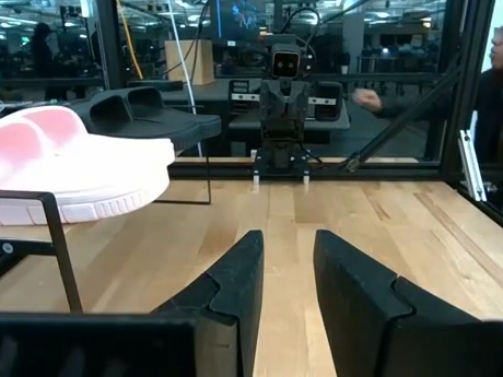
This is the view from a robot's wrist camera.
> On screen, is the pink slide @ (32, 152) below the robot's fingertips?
No
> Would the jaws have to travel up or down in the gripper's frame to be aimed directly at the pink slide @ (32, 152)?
Down
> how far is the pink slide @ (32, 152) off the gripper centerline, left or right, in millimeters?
Left: 217 millimeters
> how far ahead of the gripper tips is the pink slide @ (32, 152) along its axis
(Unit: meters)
0.213 meters
